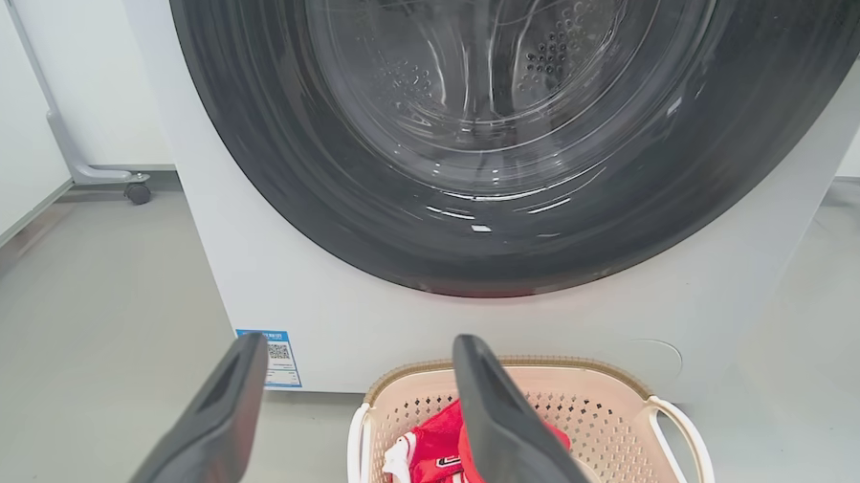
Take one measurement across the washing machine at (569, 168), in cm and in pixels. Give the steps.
Actual size ≈ 56.5 cm
Edges: (178, 168), (835, 168)
Size in the image = 835 - 178 = 657 px
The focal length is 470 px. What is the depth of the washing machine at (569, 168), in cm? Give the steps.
Distance = focal length · actual size / size in the image = 470 · 56.5 / 657 = 40.4 cm
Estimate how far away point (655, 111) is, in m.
0.364
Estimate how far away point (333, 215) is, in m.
0.409
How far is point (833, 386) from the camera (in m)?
0.605
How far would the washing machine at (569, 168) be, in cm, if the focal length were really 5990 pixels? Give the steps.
Distance = focal length · actual size / size in the image = 5990 · 56.5 / 657 = 515.1 cm
